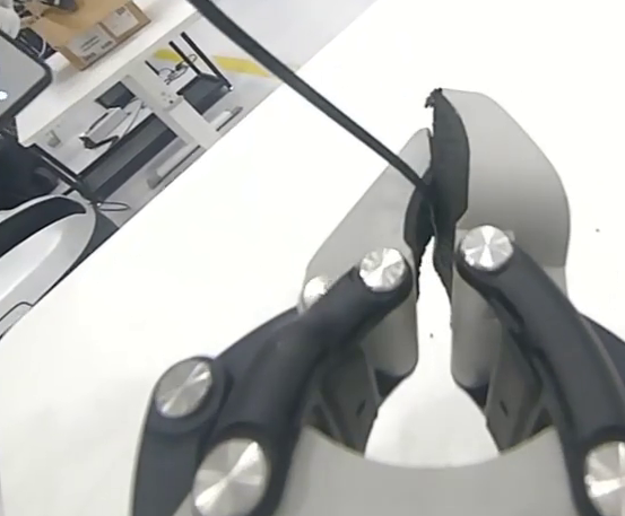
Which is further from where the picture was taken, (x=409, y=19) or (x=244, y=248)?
(x=409, y=19)

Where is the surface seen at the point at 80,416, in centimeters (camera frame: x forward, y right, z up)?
(37.1, -12.6, -8.4)

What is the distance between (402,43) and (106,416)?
0.342m

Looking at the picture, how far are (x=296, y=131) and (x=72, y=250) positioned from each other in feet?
4.054

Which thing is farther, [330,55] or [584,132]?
[330,55]

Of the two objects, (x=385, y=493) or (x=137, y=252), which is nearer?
(x=385, y=493)

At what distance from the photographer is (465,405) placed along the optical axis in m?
0.217

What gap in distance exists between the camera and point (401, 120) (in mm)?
356

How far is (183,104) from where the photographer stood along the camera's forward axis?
1.547 metres

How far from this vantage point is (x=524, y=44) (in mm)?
323

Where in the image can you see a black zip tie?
[245,44]

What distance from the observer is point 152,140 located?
7.427ft

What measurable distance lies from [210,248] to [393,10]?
29.5 centimetres

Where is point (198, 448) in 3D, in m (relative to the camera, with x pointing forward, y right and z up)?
(0.078, -0.013, -0.023)

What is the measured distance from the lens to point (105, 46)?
1.490 m

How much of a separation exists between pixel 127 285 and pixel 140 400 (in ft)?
0.397

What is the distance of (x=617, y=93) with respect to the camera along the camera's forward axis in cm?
24.7

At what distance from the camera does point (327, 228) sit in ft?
1.104
